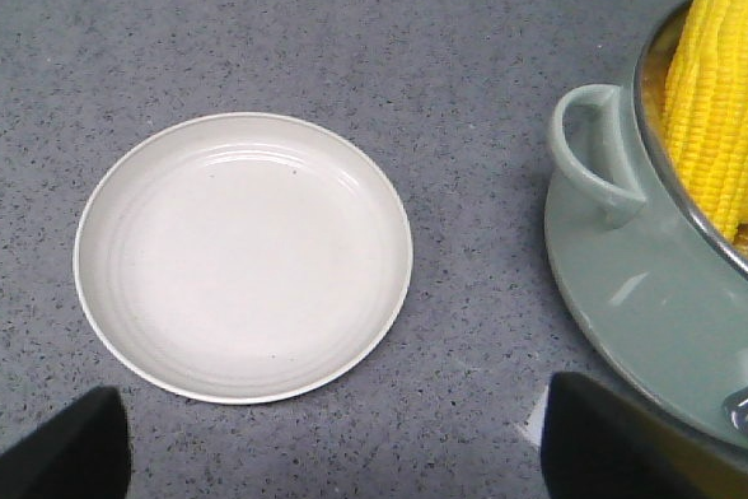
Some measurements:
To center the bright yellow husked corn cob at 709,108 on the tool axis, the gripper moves eighteen centimetres right and three centimetres up.
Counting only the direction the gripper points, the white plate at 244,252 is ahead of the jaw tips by twenty-seven centimetres.
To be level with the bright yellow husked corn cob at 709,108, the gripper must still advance twenty-one centimetres.
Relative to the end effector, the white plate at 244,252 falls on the left.
